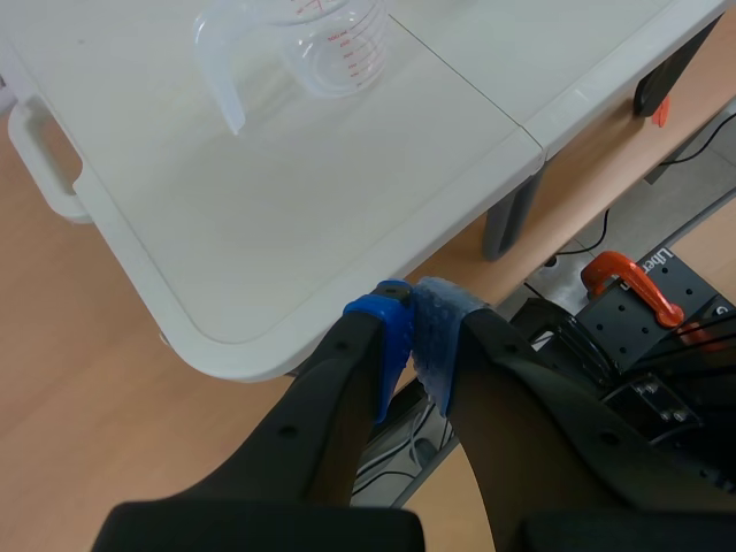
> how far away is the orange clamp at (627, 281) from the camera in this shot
45.3 centimetres
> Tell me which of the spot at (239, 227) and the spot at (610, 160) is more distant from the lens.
The spot at (610, 160)
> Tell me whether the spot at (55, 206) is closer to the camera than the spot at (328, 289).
No
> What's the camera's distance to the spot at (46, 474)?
52.0 centimetres
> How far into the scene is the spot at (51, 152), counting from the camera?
38.2 centimetres
